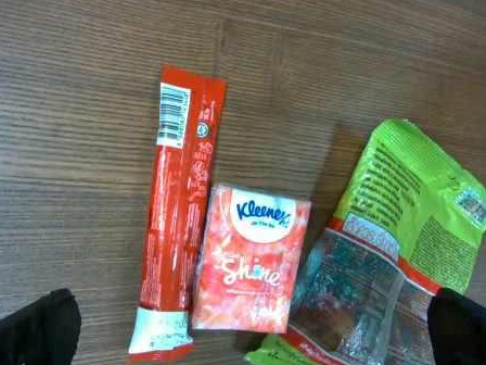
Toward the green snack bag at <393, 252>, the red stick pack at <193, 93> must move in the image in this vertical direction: down.
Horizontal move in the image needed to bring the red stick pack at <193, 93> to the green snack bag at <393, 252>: right.
